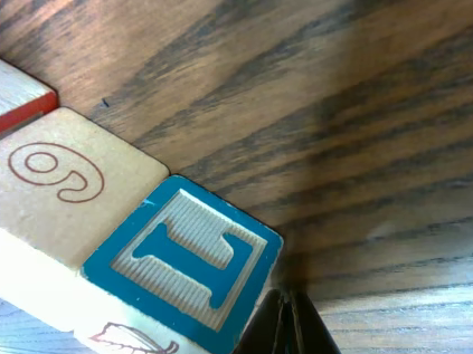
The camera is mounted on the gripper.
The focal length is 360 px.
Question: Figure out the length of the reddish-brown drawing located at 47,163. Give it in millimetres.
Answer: 19 mm

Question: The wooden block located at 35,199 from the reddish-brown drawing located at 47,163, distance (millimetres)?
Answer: 9 mm

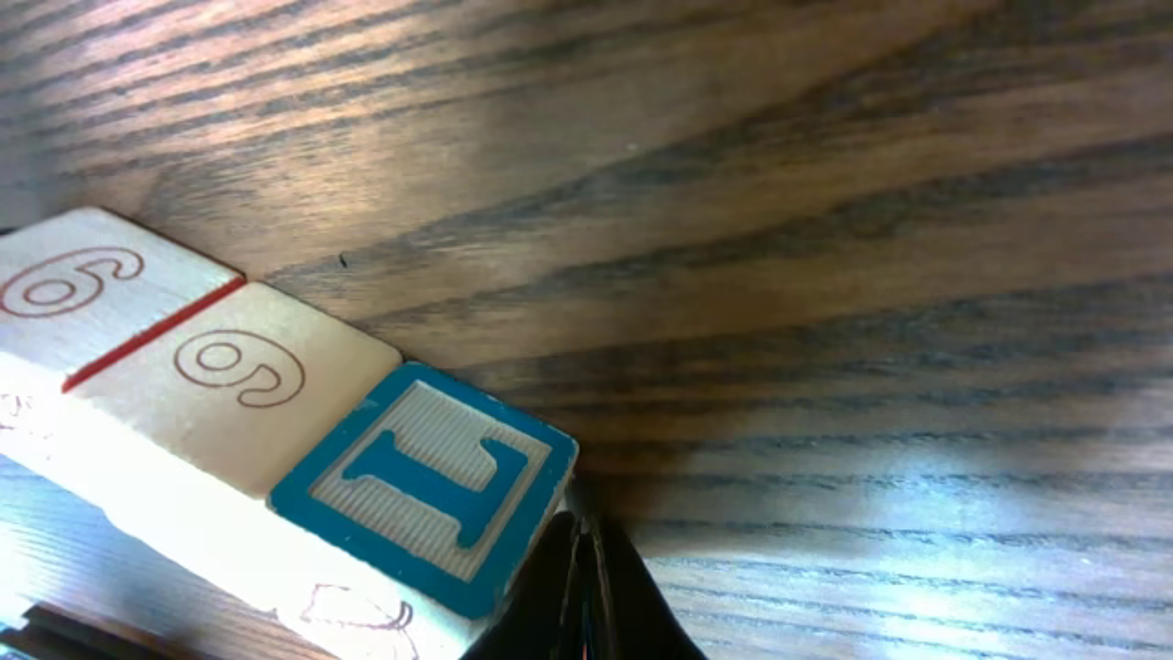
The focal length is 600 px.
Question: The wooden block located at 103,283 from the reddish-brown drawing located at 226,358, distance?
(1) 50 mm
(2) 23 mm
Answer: 2

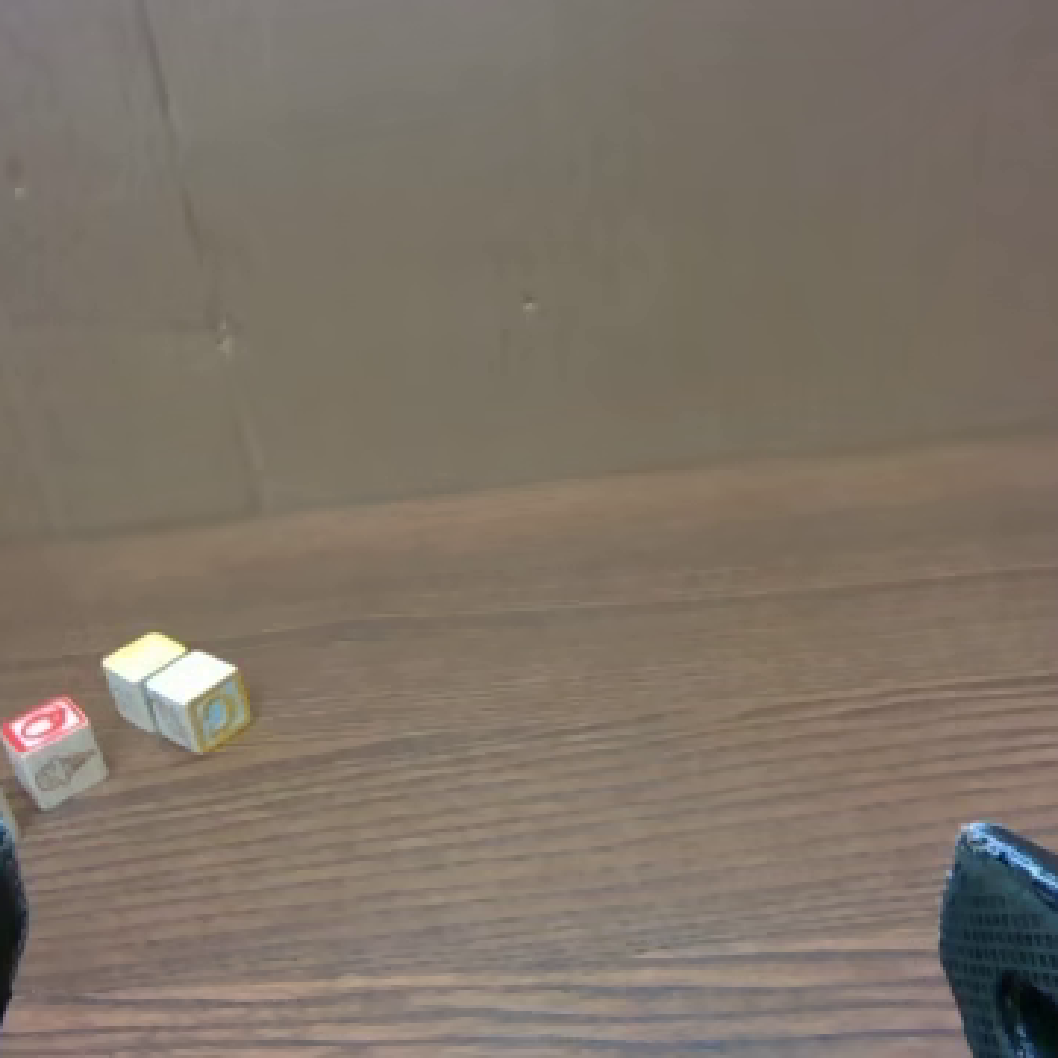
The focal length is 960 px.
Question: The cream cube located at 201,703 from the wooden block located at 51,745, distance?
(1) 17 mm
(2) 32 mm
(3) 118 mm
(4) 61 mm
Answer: 4

